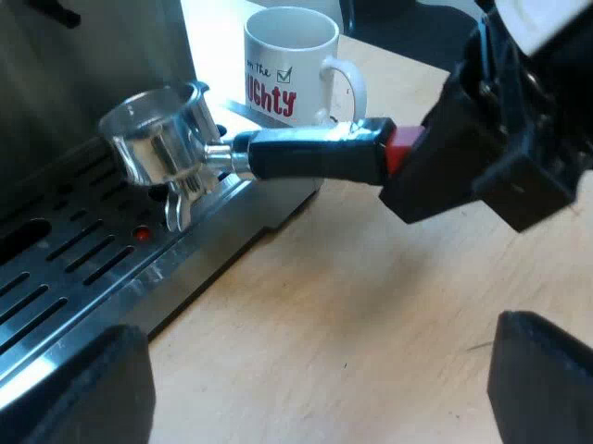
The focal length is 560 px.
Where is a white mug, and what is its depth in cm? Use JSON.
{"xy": [291, 42], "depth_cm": 51.7}
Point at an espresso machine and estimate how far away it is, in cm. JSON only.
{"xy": [94, 259], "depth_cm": 33.2}
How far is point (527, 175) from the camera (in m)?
0.175
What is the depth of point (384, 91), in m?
0.596
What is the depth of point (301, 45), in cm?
51.8
